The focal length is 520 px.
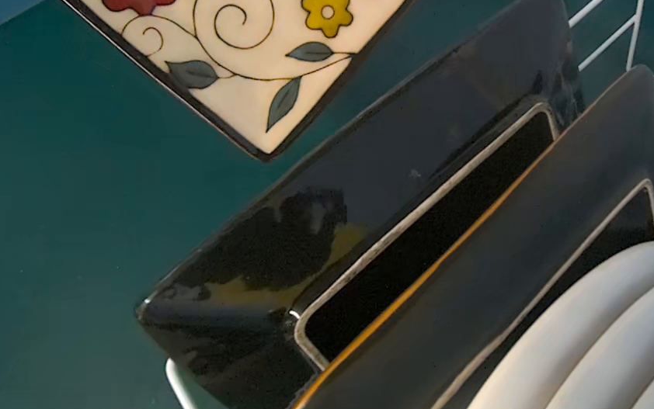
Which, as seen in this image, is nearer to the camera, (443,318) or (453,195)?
(443,318)

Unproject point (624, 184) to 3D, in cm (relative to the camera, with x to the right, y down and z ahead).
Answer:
(12.3, -0.7, 19.4)

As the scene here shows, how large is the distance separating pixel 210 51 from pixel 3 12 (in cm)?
43.7

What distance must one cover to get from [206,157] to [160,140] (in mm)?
50

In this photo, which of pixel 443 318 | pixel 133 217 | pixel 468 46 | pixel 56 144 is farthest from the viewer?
pixel 56 144

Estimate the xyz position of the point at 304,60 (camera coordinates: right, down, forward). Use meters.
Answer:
(-0.012, -0.091, 0.355)

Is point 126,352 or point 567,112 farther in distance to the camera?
point 126,352

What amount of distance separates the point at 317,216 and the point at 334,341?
0.157 feet

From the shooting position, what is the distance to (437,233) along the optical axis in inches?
8.62

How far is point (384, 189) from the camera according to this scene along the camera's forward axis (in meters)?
0.210

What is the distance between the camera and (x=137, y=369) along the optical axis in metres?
0.434

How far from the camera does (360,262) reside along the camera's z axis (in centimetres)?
21.1

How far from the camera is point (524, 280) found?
0.189 metres

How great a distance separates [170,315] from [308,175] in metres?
0.063

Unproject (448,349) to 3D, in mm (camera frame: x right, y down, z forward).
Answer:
(44, 47, 186)

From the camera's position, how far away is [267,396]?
22.7 centimetres

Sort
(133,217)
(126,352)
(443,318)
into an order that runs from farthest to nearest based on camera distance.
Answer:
(133,217) → (126,352) → (443,318)

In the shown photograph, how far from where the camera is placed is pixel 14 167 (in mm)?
541

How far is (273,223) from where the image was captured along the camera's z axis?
8.02 inches

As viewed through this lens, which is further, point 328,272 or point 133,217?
point 133,217

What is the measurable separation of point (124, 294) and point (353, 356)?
32.1cm

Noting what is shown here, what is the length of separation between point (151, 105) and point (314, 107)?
0.228 metres

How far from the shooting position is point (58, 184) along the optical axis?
0.521m
